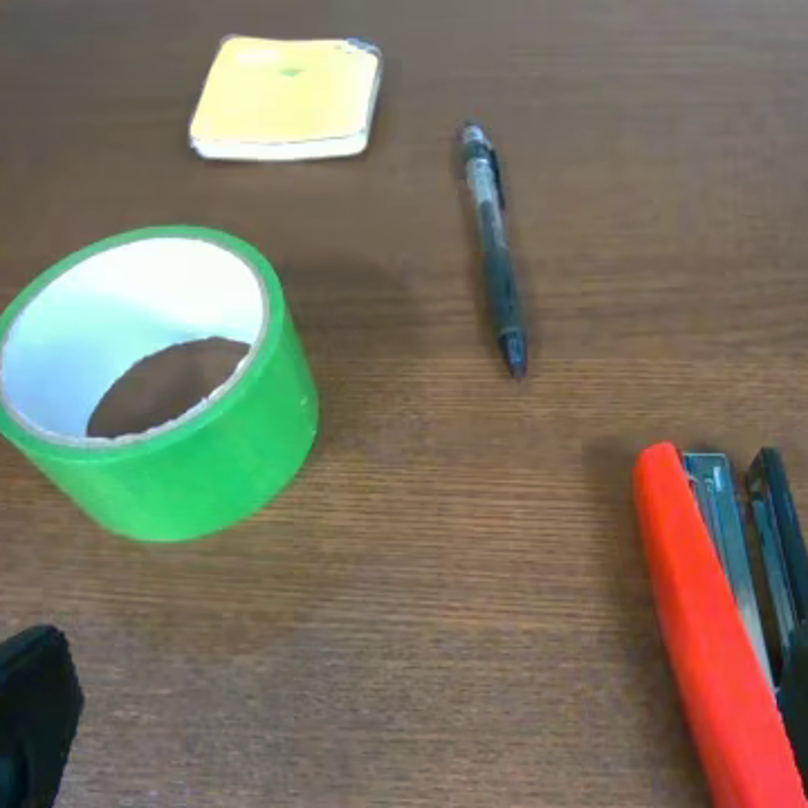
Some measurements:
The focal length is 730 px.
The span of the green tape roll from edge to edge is 0.098 m.
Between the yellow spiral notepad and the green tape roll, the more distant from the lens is the yellow spiral notepad.
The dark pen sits 0.313 m from the camera.
